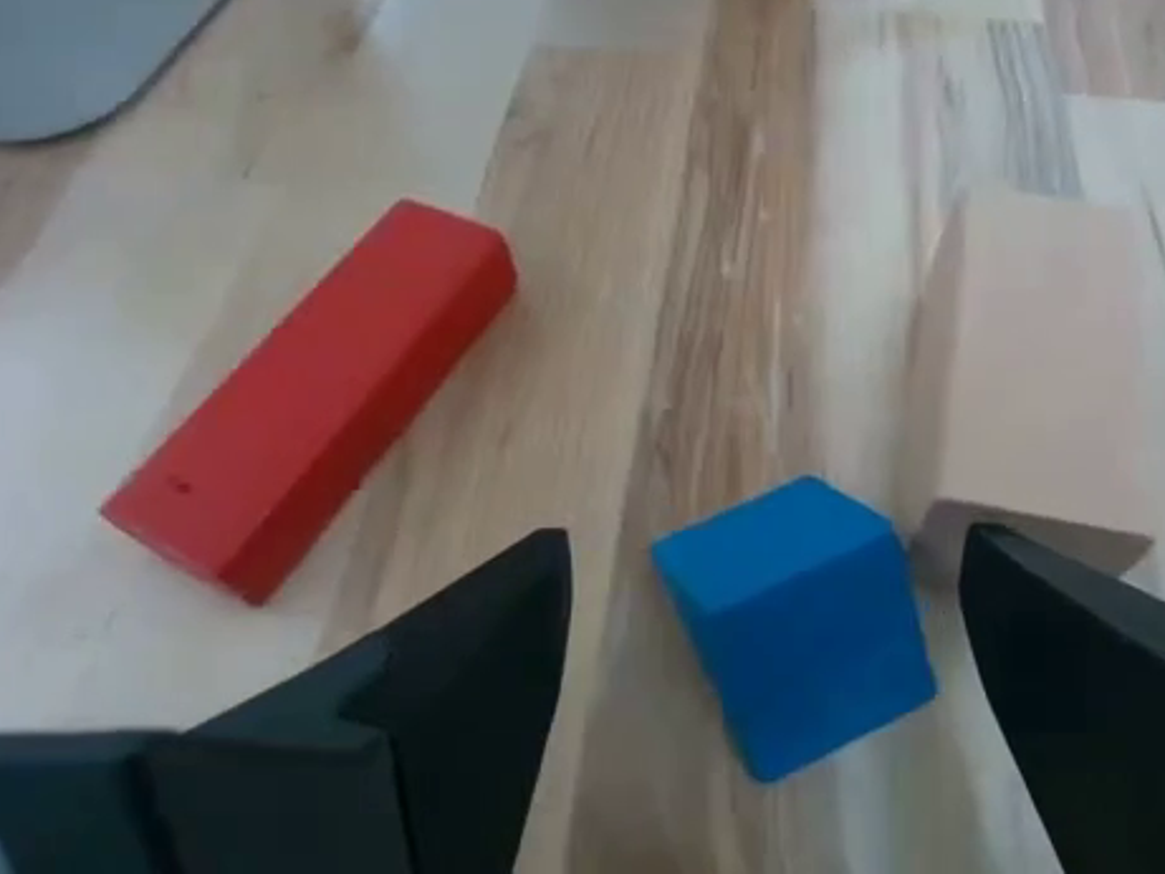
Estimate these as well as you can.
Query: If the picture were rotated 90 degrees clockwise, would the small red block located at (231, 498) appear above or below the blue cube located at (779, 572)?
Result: above
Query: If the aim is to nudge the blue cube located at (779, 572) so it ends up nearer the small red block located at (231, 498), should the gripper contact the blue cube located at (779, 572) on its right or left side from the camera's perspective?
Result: right
